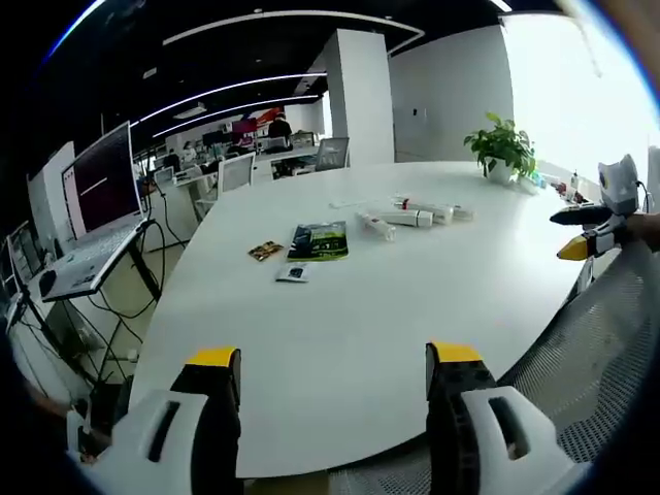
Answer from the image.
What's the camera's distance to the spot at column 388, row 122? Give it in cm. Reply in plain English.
Relative to the camera, the spot at column 388, row 122 sits at a depth of 272.3 centimetres.
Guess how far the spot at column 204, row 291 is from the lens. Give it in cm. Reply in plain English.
The spot at column 204, row 291 lies at roughly 34.4 centimetres from the camera.
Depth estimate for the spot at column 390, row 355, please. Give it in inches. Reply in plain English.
In camera coordinates, the spot at column 390, row 355 has a depth of 8.6 inches.
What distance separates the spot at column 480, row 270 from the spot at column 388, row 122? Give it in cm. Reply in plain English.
The distance separating the spot at column 480, row 270 and the spot at column 388, row 122 is roughly 308.2 centimetres.
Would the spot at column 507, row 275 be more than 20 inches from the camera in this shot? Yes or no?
No.
